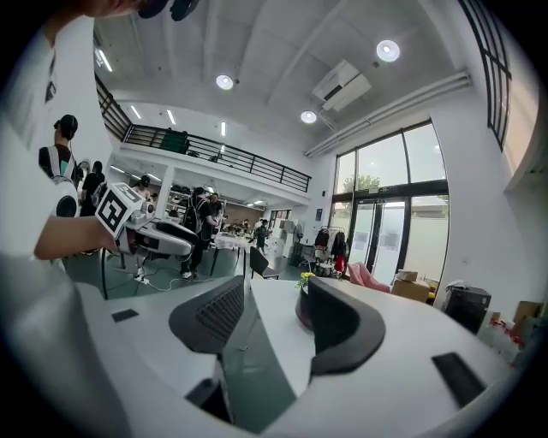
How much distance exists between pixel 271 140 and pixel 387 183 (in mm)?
4633

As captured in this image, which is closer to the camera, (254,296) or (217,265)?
(254,296)

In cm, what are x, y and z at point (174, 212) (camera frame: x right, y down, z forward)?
(-356.1, -5.6, 393.9)

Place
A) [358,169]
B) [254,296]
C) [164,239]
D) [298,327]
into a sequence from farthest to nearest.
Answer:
[358,169], [254,296], [298,327], [164,239]

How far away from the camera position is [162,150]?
3.315 m

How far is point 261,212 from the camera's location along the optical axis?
27.035 ft

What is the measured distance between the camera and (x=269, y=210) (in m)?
7.976

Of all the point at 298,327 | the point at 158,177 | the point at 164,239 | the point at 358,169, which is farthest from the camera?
the point at 158,177

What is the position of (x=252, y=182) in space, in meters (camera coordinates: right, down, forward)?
(-0.827, -1.165, 4.667)

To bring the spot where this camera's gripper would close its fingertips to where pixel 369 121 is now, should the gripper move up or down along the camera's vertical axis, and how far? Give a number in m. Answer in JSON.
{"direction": "up", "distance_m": 2.909}

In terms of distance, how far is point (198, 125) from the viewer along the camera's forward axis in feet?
17.780

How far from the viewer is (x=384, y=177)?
299.1 cm

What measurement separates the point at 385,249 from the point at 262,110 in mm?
6636

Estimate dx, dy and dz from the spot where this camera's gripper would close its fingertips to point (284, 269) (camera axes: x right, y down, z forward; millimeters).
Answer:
(330, 1703, 3842)

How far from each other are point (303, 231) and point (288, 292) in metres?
4.750

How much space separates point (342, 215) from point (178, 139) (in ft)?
21.230

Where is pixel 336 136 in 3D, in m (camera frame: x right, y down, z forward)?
(2.249, -2.850, 4.076)

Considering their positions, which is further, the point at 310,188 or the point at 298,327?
the point at 310,188

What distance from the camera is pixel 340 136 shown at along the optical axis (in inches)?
159.21

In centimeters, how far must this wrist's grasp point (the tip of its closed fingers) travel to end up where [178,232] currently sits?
24.6

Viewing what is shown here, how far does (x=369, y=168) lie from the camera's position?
137.16 inches

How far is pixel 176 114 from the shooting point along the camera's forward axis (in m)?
4.527

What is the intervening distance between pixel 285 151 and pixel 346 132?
2.617 metres

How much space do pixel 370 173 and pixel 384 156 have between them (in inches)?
26.60

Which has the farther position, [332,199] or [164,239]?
[332,199]

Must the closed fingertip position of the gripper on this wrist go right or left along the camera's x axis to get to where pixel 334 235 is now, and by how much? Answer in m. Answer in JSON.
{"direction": "right", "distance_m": 1.774}

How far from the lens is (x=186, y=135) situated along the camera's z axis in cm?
375.4
